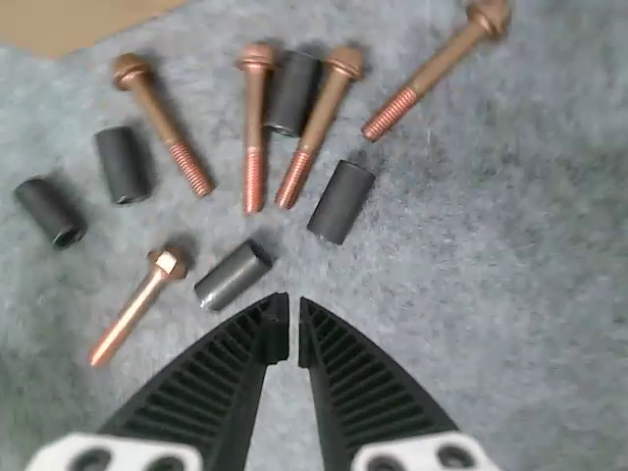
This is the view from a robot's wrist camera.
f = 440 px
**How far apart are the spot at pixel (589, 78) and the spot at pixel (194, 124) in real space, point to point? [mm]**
A straight line from the spot at pixel (589, 78) to the spot at pixel (194, 124) would be 178 mm long.

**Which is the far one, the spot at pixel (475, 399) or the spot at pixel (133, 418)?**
Comparing the spot at pixel (475, 399) with the spot at pixel (133, 418), the object at greater depth is the spot at pixel (475, 399).

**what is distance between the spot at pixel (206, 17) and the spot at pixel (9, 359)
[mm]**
A string stretched from the spot at pixel (206, 17) to the spot at pixel (9, 359) would measure 209 mm.

